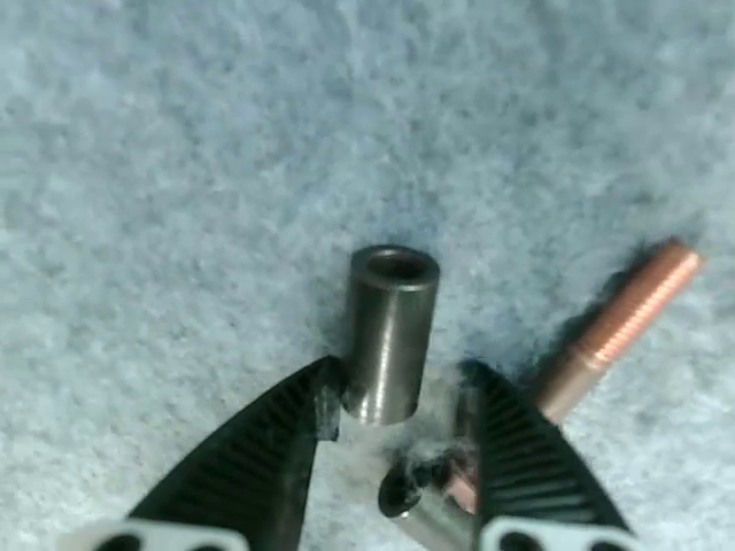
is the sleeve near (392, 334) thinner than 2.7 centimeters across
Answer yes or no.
Yes.
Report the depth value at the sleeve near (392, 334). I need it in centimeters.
~10 centimeters.
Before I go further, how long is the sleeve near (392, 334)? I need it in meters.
~0.04 meters.
